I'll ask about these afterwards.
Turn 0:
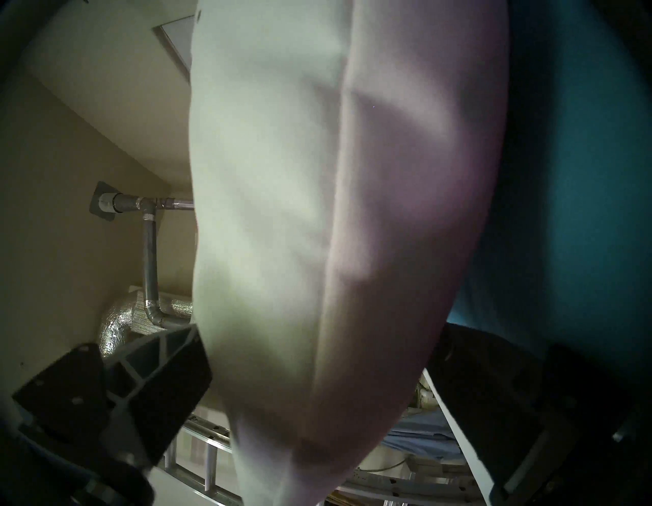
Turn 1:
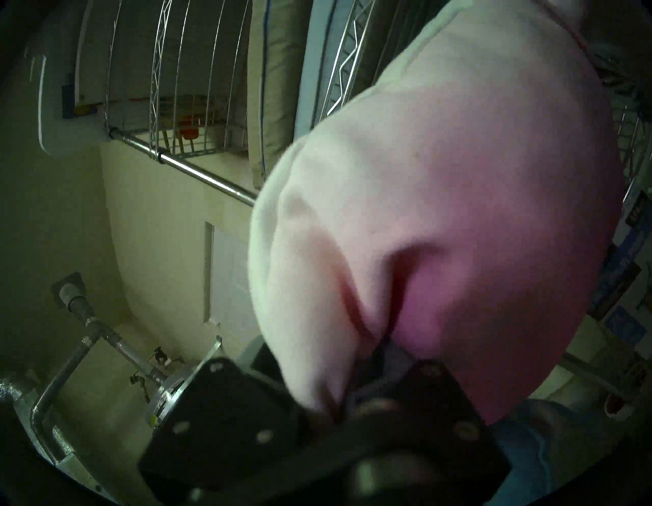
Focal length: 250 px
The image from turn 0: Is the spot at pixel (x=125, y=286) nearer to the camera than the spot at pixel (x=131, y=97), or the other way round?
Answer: The spot at pixel (x=131, y=97) is closer.
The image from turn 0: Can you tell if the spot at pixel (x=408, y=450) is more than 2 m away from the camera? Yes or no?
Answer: no
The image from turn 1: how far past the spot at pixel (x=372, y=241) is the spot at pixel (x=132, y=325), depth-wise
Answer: 2.23 m behind.
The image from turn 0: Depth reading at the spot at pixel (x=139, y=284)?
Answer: It's 2.28 m away.
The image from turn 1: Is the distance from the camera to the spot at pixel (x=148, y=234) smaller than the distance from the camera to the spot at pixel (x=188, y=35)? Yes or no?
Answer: no
